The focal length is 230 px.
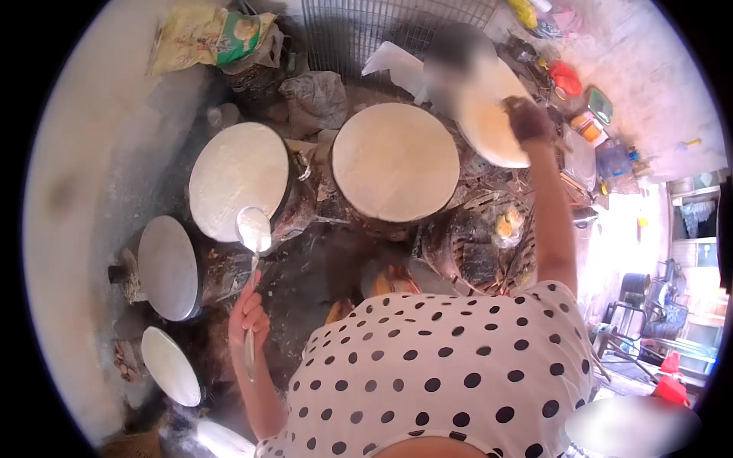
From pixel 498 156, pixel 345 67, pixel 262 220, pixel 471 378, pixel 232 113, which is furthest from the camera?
pixel 345 67

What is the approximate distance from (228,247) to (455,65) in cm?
116.8

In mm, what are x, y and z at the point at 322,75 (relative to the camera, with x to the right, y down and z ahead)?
(-361, -1012, 1203)

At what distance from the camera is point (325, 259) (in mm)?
1501

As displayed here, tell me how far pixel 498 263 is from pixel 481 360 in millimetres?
646

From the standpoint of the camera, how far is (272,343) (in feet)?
4.783

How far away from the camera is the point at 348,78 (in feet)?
4.723

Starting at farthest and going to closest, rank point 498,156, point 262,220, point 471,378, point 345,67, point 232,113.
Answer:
point 345,67, point 232,113, point 498,156, point 262,220, point 471,378

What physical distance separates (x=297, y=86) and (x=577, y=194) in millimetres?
1889

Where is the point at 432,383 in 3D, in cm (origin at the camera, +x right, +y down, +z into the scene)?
(5.5, 15.4, 20.1)

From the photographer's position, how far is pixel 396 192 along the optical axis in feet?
2.147

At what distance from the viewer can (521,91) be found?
21.85 inches

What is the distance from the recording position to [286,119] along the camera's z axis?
1449 mm

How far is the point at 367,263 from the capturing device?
57.63 inches

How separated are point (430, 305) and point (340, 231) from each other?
1224 mm

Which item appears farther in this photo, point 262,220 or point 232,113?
point 232,113

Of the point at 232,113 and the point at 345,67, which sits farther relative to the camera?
the point at 345,67

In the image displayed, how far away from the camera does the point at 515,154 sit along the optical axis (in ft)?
2.086

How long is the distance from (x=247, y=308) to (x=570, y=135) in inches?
62.54

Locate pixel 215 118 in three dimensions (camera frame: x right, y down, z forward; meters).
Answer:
(-1.024, -0.728, 1.058)

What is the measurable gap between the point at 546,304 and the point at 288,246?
1.534m

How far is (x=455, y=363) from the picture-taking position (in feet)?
0.686

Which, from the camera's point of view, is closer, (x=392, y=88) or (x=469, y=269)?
(x=469, y=269)
